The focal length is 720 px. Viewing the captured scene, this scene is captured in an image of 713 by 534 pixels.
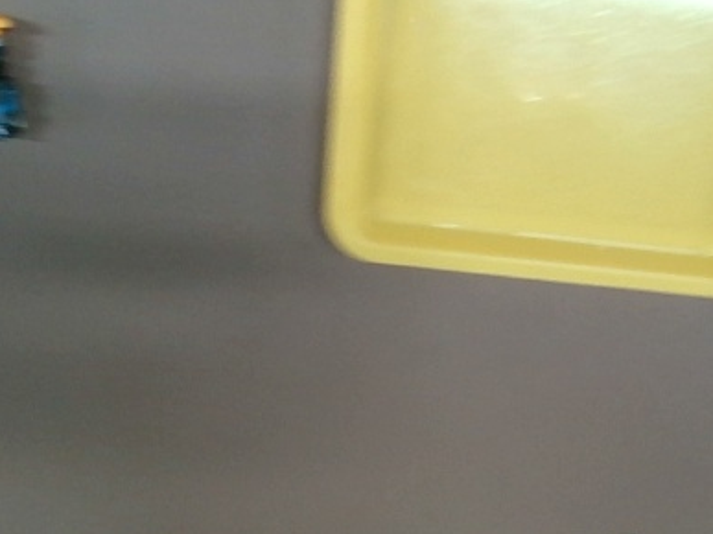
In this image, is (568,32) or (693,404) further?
(693,404)

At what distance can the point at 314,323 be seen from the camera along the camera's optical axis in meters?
0.568

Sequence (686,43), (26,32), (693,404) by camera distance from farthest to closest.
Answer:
1. (693,404)
2. (26,32)
3. (686,43)

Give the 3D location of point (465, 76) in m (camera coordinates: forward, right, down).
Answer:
(0.498, 0.077, -0.133)

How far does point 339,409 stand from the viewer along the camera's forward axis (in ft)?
1.938

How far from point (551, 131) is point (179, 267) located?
0.973 ft

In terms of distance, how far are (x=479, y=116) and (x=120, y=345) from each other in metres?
0.332

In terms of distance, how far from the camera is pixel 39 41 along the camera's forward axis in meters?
0.518

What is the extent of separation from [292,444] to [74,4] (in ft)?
1.200

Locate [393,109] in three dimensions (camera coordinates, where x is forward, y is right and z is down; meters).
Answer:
(0.510, 0.027, -0.111)

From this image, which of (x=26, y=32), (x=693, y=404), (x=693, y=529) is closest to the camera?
(x=26, y=32)

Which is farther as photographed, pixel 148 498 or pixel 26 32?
pixel 148 498

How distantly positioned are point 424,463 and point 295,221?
23.3cm

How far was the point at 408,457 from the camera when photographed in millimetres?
601

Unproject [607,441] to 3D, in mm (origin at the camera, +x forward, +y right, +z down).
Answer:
(581, 213, 148)

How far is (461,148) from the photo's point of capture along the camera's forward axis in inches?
20.24

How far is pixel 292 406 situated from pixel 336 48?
284mm

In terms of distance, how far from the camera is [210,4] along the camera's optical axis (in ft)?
1.635

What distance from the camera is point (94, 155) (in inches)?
21.25

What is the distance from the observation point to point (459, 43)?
0.491m

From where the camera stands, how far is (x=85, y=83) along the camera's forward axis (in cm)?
52.4

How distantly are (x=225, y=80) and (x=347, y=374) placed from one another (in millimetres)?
242
